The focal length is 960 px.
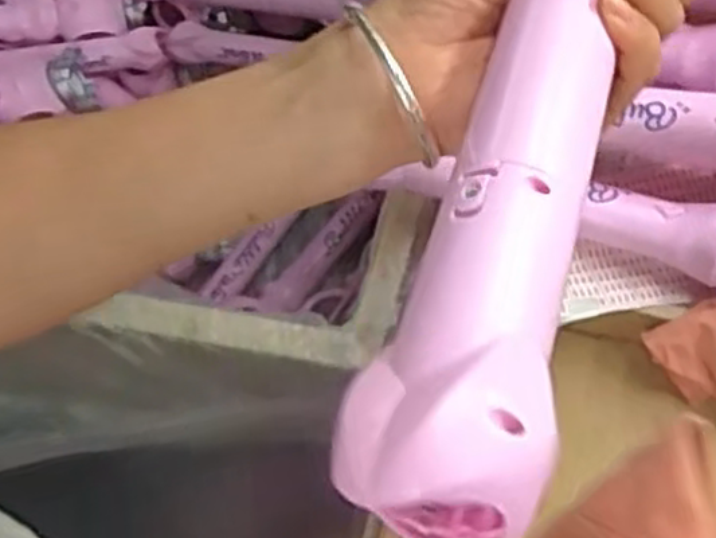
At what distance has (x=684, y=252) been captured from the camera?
0.577 metres

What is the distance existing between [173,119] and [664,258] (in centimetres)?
37.0

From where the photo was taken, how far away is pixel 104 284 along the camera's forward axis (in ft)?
1.079

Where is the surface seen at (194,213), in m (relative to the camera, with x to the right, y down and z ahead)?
(-0.050, -0.018, 0.312)

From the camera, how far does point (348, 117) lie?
0.958 feet

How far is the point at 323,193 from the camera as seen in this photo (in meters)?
0.304

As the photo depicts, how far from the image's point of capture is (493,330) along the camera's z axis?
21.8 centimetres

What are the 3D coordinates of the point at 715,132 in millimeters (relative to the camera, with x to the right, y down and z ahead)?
(215, -81, 547)

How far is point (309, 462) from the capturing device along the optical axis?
2.360 feet

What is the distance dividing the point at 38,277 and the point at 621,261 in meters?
0.402

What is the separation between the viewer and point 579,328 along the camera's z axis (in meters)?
0.589

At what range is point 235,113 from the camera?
12.10 inches

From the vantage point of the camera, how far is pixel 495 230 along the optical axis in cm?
23.4

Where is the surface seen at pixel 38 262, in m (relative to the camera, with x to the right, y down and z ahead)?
(-0.096, -0.004, 0.320)

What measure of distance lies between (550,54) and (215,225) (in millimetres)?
119

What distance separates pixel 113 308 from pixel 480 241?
1.651 ft

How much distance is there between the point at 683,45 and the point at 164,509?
1.604 feet
